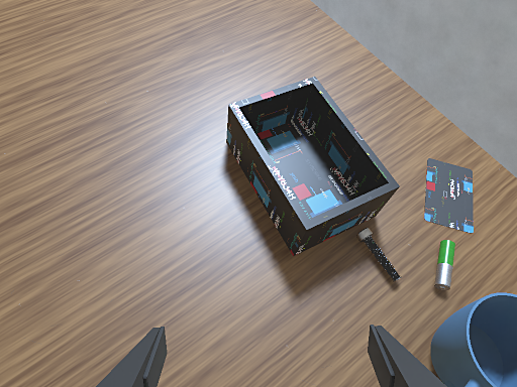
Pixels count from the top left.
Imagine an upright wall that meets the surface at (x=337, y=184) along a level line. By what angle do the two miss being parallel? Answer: 90 deg
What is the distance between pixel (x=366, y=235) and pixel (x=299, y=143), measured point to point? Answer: 0.129 meters
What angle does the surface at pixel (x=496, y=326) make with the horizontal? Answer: 81 deg
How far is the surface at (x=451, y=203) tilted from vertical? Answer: 90 deg
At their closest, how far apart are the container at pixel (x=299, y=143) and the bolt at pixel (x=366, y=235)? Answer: 0.010 meters
